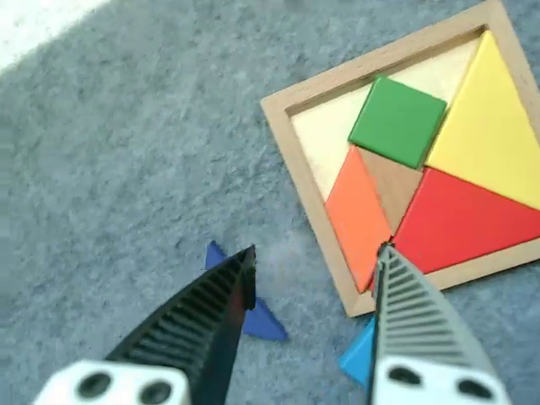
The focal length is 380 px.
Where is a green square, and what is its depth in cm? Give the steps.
Location: (396, 126)
Edges: (362, 107), (432, 136)
Apparent size = √((432 - 362)² + (136 - 107)²) = 76 px
Real size ≈ 3.5 cm
Depth = focal length × real size / apparent size = 380 × 3.5 / 76 = 17.5 cm
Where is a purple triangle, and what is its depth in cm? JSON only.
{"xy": [261, 325], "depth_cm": 19.8}
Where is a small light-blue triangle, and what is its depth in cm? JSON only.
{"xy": [355, 362], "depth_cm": 19.1}
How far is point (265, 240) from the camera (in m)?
0.204
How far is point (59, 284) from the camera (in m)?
0.223
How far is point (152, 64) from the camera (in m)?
0.207
